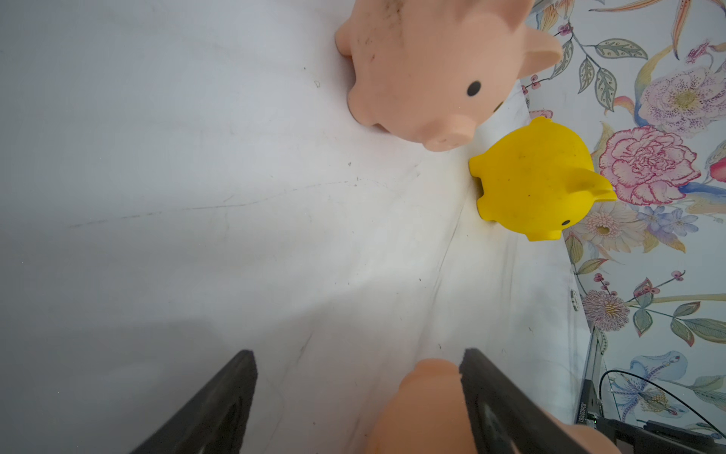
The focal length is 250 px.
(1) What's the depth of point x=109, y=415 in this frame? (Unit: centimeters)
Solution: 7.9 cm
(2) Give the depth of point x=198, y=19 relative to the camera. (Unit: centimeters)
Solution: 12.0 cm
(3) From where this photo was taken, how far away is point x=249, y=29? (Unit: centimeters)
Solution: 13.7 cm
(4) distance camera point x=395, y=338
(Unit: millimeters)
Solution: 166 mm
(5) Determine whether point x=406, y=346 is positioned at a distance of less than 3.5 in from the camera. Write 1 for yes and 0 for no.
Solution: 0
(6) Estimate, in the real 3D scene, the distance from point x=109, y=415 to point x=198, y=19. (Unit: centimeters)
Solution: 15.1 cm
